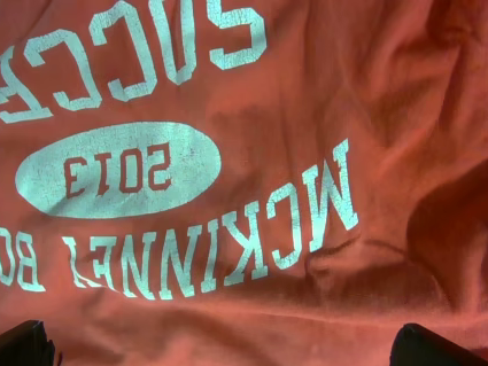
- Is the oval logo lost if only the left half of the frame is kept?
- no
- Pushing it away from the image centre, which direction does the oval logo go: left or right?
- left
